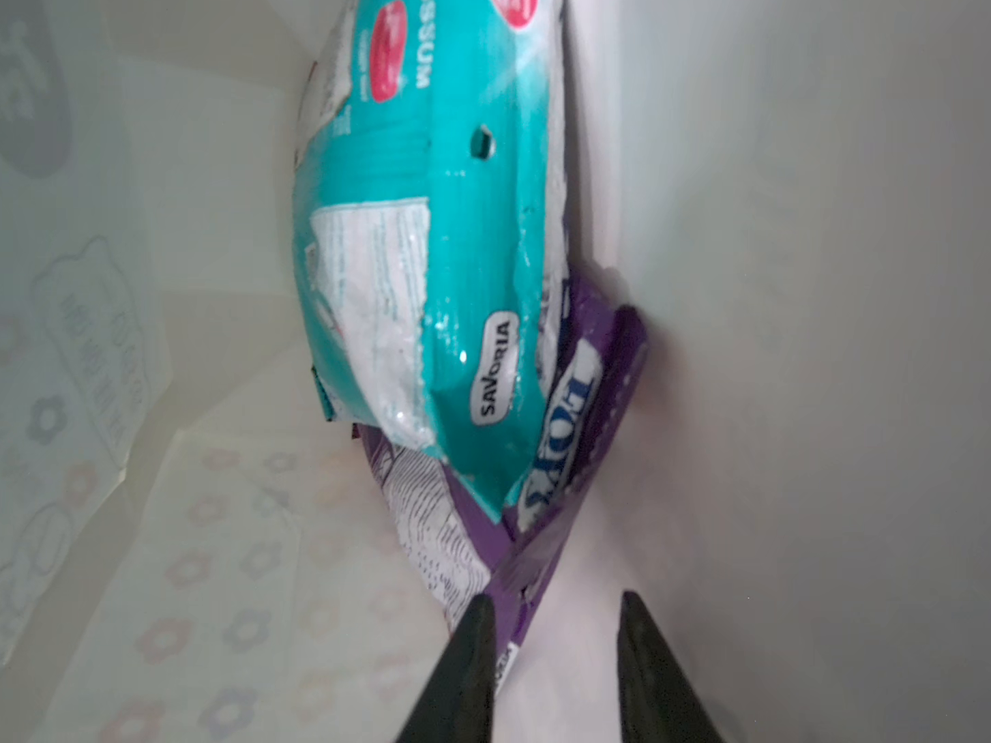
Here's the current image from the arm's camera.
[request] Turn the image a quarter turn anticlockwise: which of the teal packet at <430, 147> or the purple packet at <470, 557> is then nearer the right-hand edge?
1: the purple packet 2: the teal packet
[reply] 1
[request] Would a line sliding down from the top of the photo reach the purple packet at <470, 557> before the teal packet at <430, 147>?
1: yes 2: no
[reply] 2
